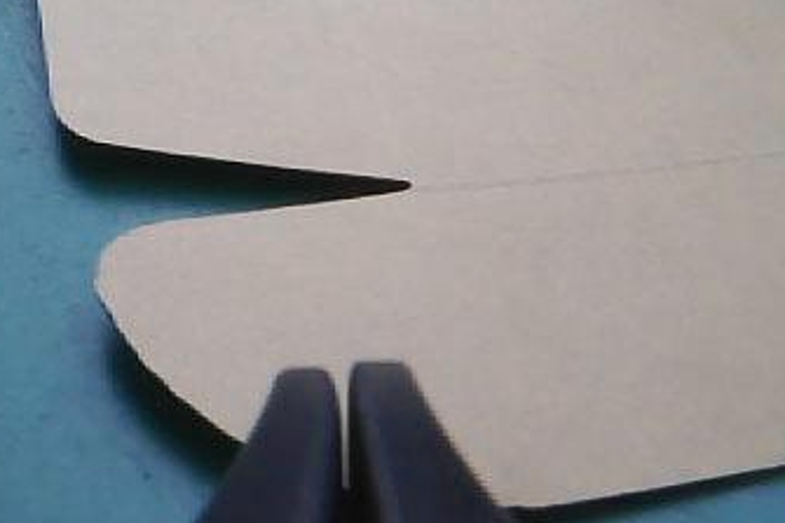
How far off is the rounded lid at (577, 348) from the hand's fingertips? Roughly is fine.
212 millimetres
